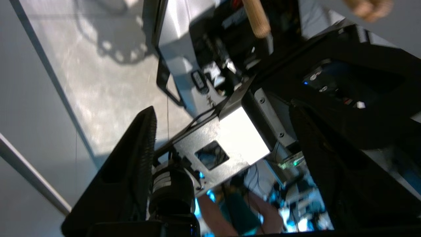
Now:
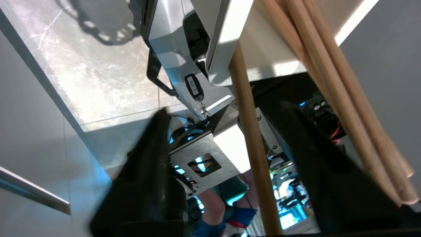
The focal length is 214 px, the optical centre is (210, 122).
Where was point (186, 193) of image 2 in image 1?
[194, 187]
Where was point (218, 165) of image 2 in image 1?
[226, 155]
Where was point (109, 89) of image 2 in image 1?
[121, 109]
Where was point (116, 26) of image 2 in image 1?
[130, 47]
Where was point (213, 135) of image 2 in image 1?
[219, 118]
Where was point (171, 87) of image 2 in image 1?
[178, 97]
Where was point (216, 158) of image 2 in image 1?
[224, 147]
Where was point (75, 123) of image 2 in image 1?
[87, 145]
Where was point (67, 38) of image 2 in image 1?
[86, 58]
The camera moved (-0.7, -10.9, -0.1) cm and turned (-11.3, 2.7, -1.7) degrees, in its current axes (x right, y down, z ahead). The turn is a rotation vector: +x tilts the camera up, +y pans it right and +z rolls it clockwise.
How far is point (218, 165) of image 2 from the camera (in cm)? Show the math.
Match in image 1: (226, 155)
Lens distortion: small
With the camera's turn undone = (226, 155) rotated by (11.3, -2.7, 1.7) degrees = (215, 113)
Shift in y = 113 - 165 = -52 px
Pixels from centre = 113 - 122 = -9 px
Depth = (focal length * move down - pixels from centre * move ahead) / shift = (214 * (-10.9) - (-9) * (-0.1)) / (-52) = (-2332.6 - 0.9) / (-52) = -2333.5 / (-52) = 44.9 cm
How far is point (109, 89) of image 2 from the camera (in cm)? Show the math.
Match in image 1: (121, 109)
Lens distortion: small
With the camera's turn undone = (121, 109) rotated by (11.3, -2.7, 1.7) degrees = (107, 62)
Shift in y = 62 - 89 = -27 px
Pixels from centre = 62 - 122 = -60 px
Depth = (focal length * move down - pixels from centre * move ahead) / shift = (214 * (-10.9) - (-60) * (-0.1)) / (-27) = (-2332.6 - 6) / (-27) = -2338.6 / (-27) = 86.6 cm
